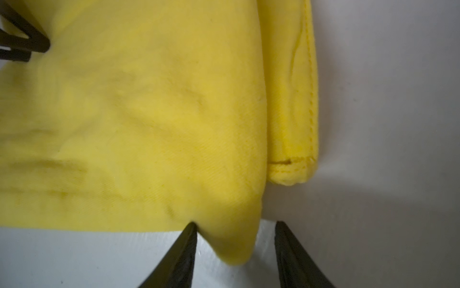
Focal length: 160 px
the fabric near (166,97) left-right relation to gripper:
Left
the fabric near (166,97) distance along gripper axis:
35 mm
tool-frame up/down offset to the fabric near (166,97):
Up: 67 mm
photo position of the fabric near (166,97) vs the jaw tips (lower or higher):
Higher
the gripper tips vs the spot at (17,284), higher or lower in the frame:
Higher
